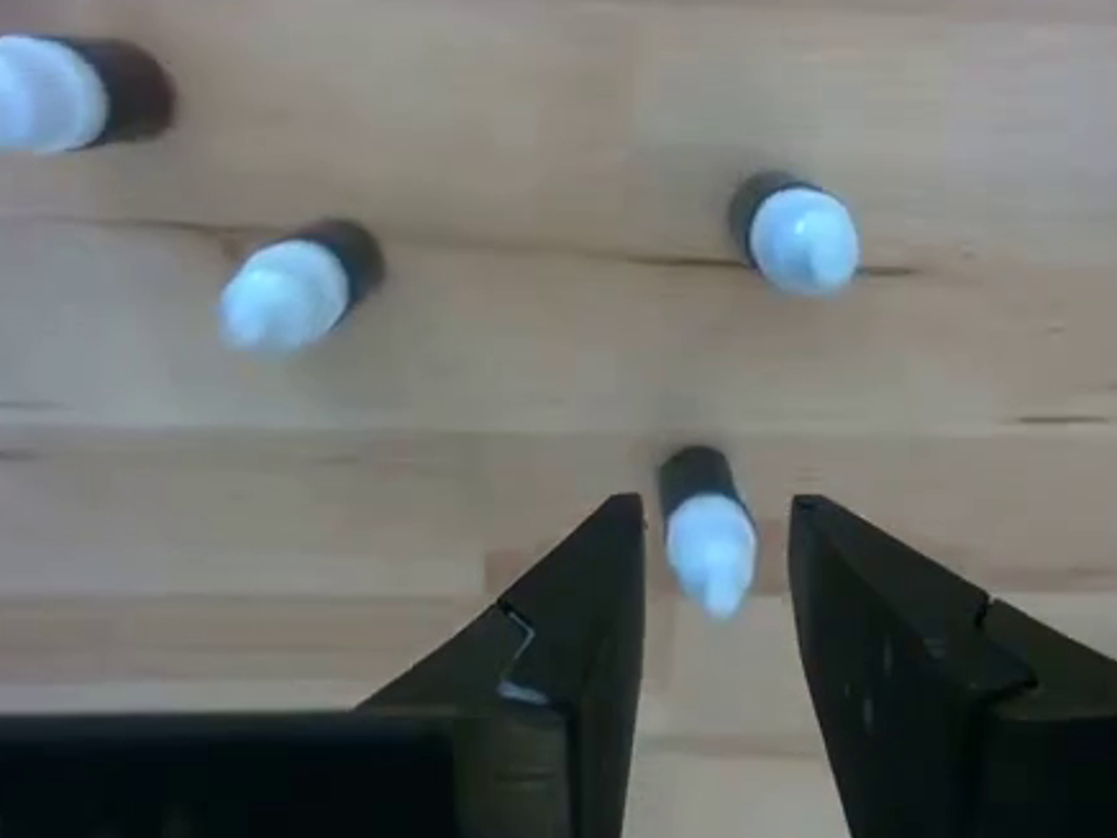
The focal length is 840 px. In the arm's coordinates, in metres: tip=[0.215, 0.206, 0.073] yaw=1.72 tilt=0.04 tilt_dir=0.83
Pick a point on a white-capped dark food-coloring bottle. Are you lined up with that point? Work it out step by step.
White-capped dark food-coloring bottle: pixel (29, 93)
Where the gripper would land: (695, 342)
Error right in the picture ≈ -0.104 m
Error up in the picture ≈ 0.054 m
Picture right, in the arm's axes = (cos(yaw), sin(yaw)) = (cos(1.72), sin(1.72)) = (-0.149, 0.989)
Picture up, in the arm's axes = (-sin(yaw), cos(yaw)) = (-0.989, -0.149)
Move = error right × picture right + error up × picture up = -0.104 × (-0.149, 0.989) + 0.054 × (-0.989, -0.149) = (-0.038, -0.111) m
New position = tip + move = (0.215, 0.206) + (-0.038, -0.111) = (0.177, 0.095) m
Distance to move = √((-0.038)² + (-0.111)²) = 0.117 m
Lined up (within 0.02 m)? 0.117 ≥ 0.02, so no
